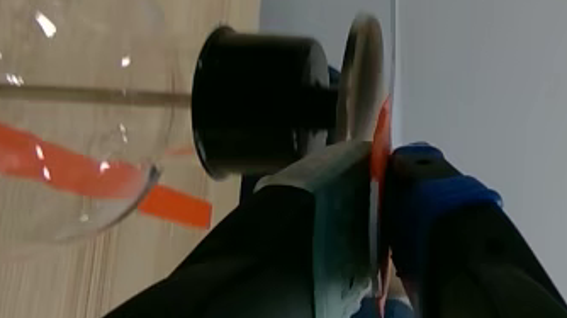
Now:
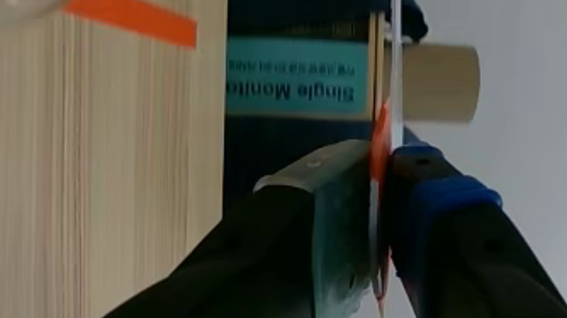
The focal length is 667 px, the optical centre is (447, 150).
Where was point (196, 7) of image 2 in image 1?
[213, 192]
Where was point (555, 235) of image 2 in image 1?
out of view
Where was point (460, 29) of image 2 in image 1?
hidden
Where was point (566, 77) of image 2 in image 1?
[562, 253]
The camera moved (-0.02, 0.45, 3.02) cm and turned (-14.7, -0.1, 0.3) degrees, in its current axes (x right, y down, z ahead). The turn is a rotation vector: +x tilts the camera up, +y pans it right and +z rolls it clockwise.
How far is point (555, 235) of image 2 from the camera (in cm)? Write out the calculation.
In image 1: out of view, so can't triangulate
Depth ≈ 150.1 cm
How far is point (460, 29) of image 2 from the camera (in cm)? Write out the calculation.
In image 1: hidden, so can't triangulate
Depth ≈ 109.8 cm
